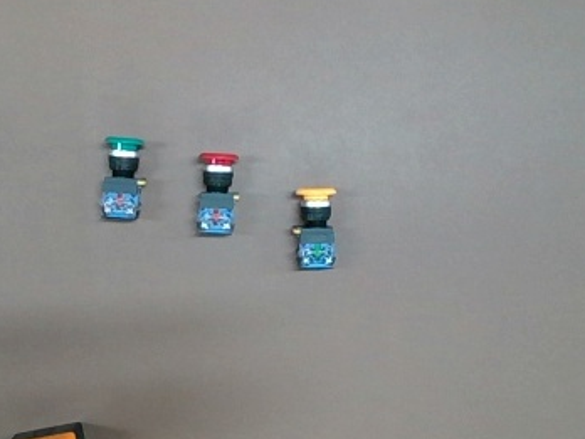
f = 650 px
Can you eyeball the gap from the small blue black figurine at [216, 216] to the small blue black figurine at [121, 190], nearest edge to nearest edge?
roughly 53 millimeters
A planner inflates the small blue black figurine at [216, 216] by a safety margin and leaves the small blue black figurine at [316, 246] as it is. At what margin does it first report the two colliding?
roughly 57 millimeters
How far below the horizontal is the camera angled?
roughly 85 degrees
